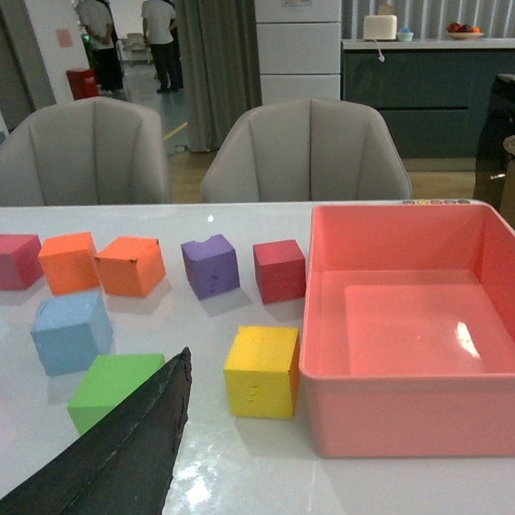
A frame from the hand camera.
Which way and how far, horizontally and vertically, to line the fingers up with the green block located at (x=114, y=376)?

7.3 in to the left, 7.9 in down

